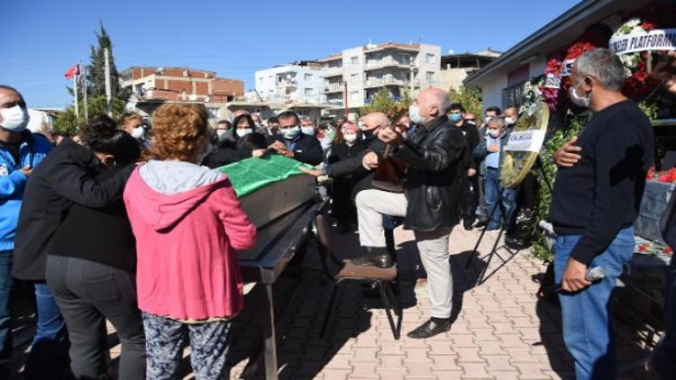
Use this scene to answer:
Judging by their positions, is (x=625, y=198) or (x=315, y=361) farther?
(x=315, y=361)

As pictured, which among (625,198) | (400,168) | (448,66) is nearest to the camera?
(625,198)

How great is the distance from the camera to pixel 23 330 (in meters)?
4.74

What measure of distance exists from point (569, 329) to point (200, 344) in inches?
80.0

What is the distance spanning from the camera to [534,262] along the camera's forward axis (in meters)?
6.65

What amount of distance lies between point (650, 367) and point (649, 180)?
130 inches

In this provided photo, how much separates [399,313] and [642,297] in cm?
233

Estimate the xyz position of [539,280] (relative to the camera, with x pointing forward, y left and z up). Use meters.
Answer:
(5.82, -2.43, -1.09)

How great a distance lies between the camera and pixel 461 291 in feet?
18.1

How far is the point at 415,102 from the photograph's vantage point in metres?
4.94

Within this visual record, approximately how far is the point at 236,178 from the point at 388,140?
48.4 inches

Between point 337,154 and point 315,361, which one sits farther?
point 337,154

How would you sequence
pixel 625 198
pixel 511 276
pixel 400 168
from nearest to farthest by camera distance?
pixel 625 198 < pixel 400 168 < pixel 511 276

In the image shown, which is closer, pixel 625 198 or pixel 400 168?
pixel 625 198

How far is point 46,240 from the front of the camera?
3041mm

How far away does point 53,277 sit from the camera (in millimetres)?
2730

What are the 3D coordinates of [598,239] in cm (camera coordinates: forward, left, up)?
(237, -128, -24)

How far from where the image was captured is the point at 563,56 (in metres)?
5.27

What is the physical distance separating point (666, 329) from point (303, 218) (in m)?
3.22

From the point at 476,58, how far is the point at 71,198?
226ft

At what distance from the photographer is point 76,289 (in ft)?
8.84

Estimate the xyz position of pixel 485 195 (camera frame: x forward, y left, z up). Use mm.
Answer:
(8961, -2738, -109)

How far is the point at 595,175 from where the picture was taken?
246 centimetres
